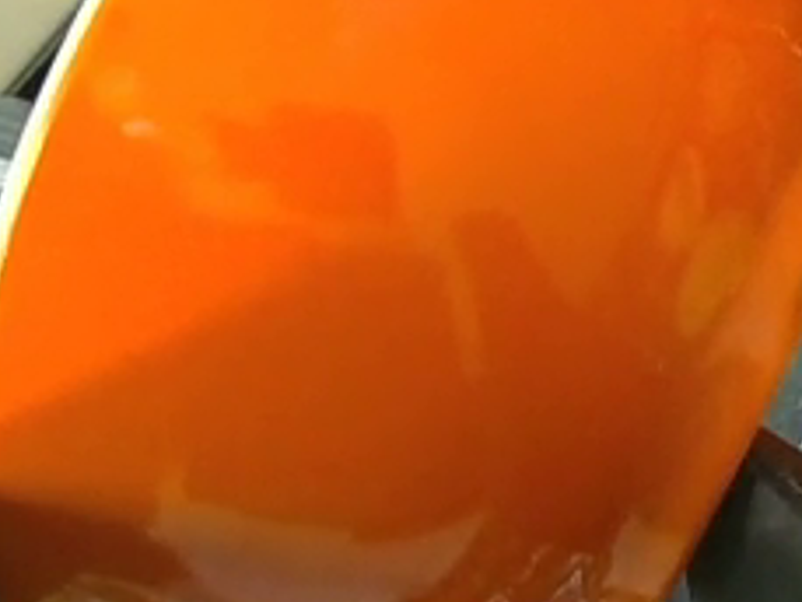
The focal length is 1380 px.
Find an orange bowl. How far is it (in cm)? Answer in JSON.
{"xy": [439, 183], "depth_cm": 10.3}
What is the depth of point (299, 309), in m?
0.103
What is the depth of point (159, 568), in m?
0.111
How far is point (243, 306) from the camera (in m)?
0.103
